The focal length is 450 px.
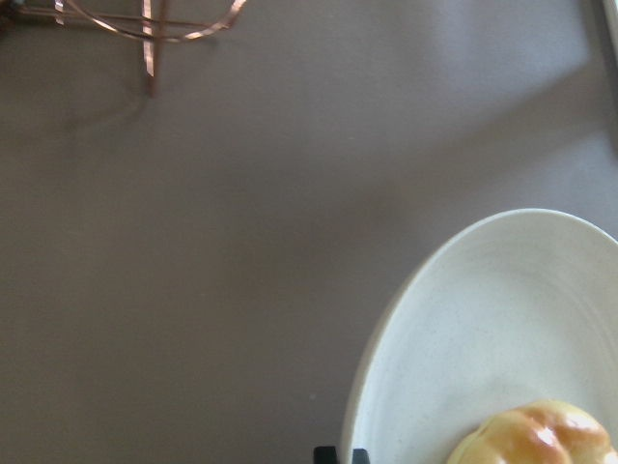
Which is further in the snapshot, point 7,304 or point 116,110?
point 116,110

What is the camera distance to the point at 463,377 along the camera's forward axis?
0.21 meters

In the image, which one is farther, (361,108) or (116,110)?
(361,108)

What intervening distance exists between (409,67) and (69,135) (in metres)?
0.25

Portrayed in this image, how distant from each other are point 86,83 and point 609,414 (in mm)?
338

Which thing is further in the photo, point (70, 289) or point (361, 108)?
point (361, 108)

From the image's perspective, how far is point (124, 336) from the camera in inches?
9.35

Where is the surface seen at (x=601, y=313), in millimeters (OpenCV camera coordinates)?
(155, 42, 238)

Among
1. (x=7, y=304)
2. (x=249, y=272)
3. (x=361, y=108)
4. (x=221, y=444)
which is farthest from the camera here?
(x=361, y=108)

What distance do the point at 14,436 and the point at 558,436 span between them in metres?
0.25

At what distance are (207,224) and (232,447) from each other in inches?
4.91

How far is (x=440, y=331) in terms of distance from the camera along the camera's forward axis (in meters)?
0.20

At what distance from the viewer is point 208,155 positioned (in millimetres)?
273

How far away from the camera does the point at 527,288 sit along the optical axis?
0.23 m

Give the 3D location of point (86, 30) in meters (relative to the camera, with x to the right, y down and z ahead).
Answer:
(-0.129, -0.118, 0.260)

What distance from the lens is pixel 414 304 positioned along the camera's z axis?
0.630 feet

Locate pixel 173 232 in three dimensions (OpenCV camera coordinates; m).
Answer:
(-0.078, -0.001, 0.256)

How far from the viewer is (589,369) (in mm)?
238

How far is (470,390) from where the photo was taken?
0.681ft

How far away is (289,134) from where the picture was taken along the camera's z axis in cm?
29.9

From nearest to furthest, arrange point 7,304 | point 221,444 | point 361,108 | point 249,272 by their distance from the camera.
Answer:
point 7,304, point 221,444, point 249,272, point 361,108

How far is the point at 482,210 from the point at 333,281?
0.14 meters

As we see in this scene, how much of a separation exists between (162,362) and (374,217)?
6.49 inches
